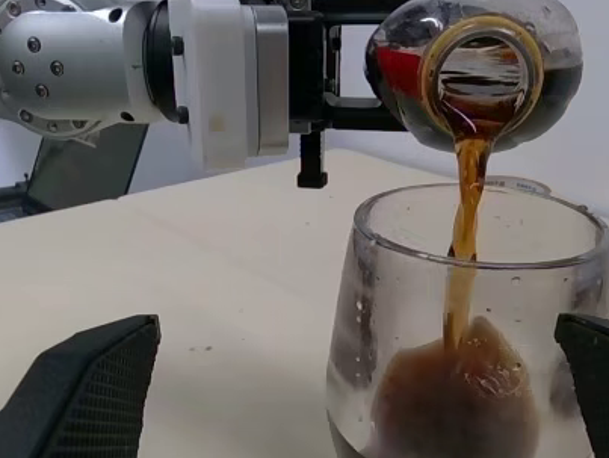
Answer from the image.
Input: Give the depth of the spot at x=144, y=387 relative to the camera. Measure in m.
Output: 0.09 m
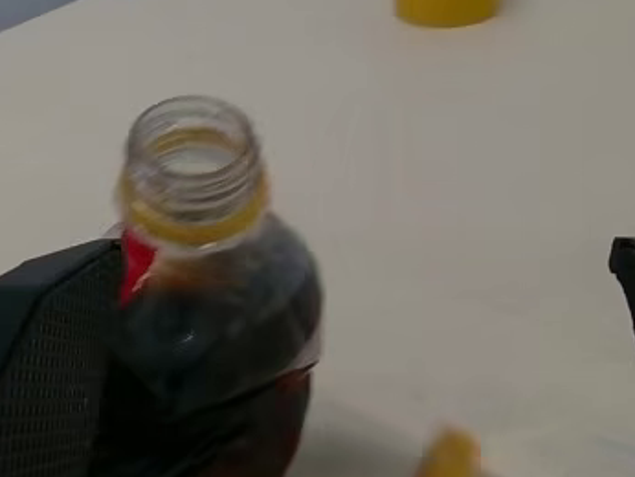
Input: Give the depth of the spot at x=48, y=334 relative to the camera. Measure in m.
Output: 0.07 m
